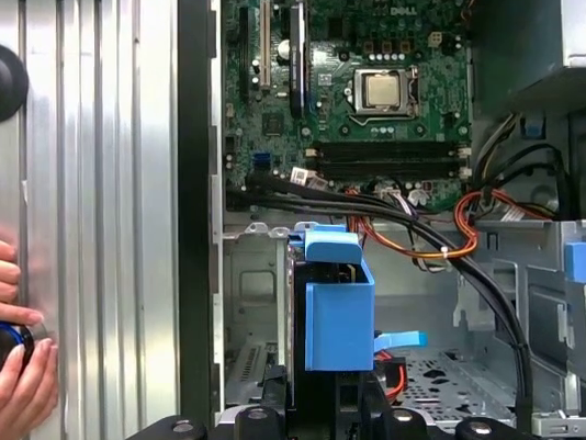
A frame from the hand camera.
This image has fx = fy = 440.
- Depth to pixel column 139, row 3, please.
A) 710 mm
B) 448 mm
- B
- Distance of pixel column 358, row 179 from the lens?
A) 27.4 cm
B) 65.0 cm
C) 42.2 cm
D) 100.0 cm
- C
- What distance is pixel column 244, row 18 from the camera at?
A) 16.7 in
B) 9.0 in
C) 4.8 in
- A
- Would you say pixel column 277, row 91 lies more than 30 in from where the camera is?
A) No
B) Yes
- A
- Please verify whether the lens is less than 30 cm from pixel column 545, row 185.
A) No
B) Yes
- A
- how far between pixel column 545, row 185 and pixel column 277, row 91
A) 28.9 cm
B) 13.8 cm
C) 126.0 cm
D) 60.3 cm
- A
